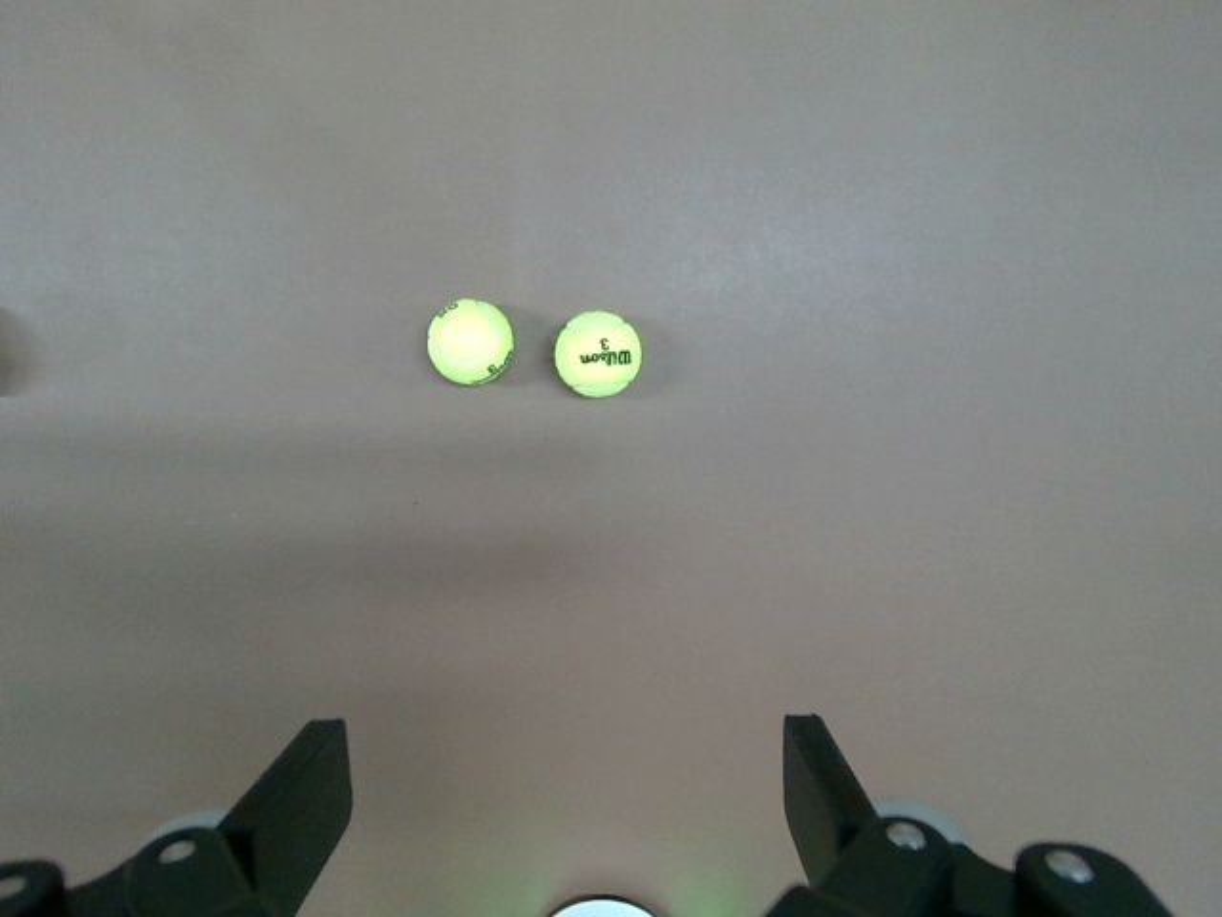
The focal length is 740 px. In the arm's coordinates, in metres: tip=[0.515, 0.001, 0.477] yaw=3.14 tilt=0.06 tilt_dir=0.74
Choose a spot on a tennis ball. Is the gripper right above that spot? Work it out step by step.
Tennis ball: pixel (596, 344)
Going straight down, the gripper lands at: (622, 443)
Gap right in the picture ≈ -0.017 m
Gap up in the picture ≈ 0.084 m
Picture right, in the arm's axes = (cos(yaw), sin(yaw)) = (cos(3.14), sin(3.14)) = (-1.000, 0.002)
Picture up, in the arm's axes = (-sin(yaw), cos(yaw)) = (-0.002, -1.000)
Move = gap right × picture right + gap up × picture up = -0.017 × (-1.000, 0.002) + 0.084 × (-0.002, -1.000) = (0.017, -0.084) m
New position = tip + move = (0.515, 0.001) + (0.017, -0.084) = (0.532, -0.083) m
Length of the move = √(0.017² + (-0.084)²) = 0.086 m
Lined up (within 0.02 m)? 0.086 ≥ 0.02, so no
